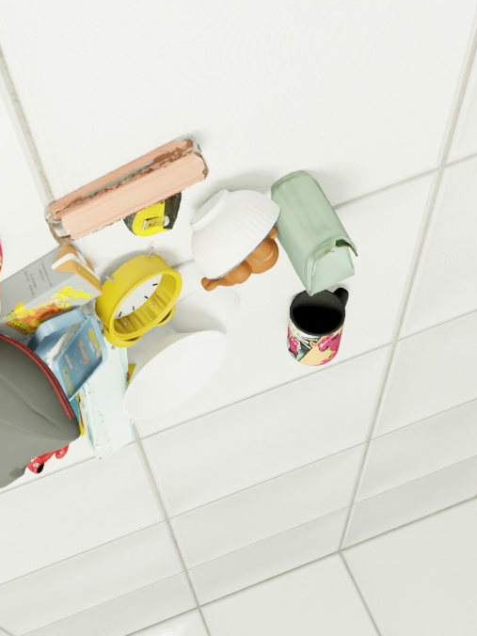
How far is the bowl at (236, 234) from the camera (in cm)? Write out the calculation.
Edge pixels: (196, 267), (268, 195)
Physical size ~ 11.8 cm
Apparent size = sqrt((268 - 196)**2 + (267 - 195)**2) = 102 px
Focal length ~ 860 px
Depth = focal length * physical size / apparent size = 860 * 11.8 / 102 = 99.5 cm
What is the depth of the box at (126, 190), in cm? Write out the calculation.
Edge pixels: (50, 230), (202, 154)
Physical size ~ 18.3 cm
Apparent size = sqrt((202 - 50)**2 + (230 - 154)**2) = 170 px
Depth = focal length * physical size / apparent size = 860 * 18.3 / 170 = 92.6 cm
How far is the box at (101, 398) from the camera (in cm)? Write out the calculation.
Edge pixels: (102, 339), (111, 453)
Physical size ~ 15.9 cm
Apparent size = sqrt((111 - 102)**2 + (453 - 339)**2) = 114 px
Depth = focal length * physical size / apparent size = 860 * 15.9 / 114 = 119.9 cm
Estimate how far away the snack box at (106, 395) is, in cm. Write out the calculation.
Edge pixels: (108, 354), (113, 447)
Physical size ~ 14.1 cm
Apparent size = sqrt((113 - 108)**2 + (447 - 354)**2) = 93 px
Depth = focal length * physical size / apparent size = 860 * 14.1 / 93 = 130.4 cm
